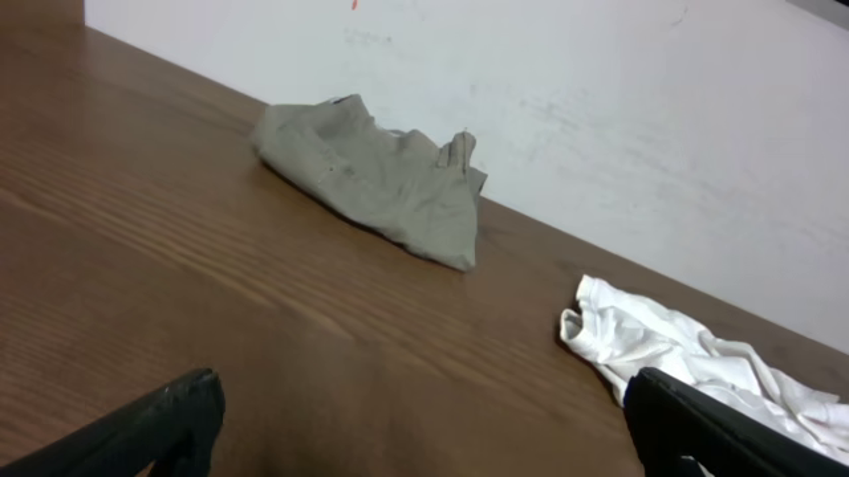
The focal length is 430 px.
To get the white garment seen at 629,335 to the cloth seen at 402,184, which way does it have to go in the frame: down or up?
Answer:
up
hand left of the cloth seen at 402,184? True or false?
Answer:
false
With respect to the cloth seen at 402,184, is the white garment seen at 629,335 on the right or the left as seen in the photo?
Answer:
right
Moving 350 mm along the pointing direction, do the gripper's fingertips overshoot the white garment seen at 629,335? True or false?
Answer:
true
